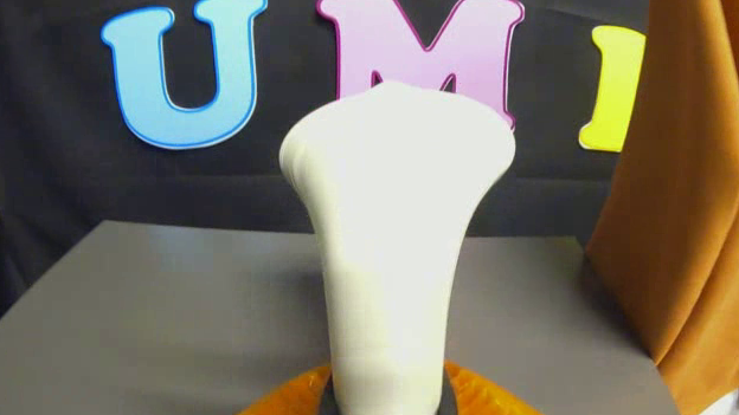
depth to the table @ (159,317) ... 26.2cm
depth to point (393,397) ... 10.2cm
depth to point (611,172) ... 74.1cm
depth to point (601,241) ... 28.4cm
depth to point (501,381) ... 20.9cm
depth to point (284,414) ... 10.2cm
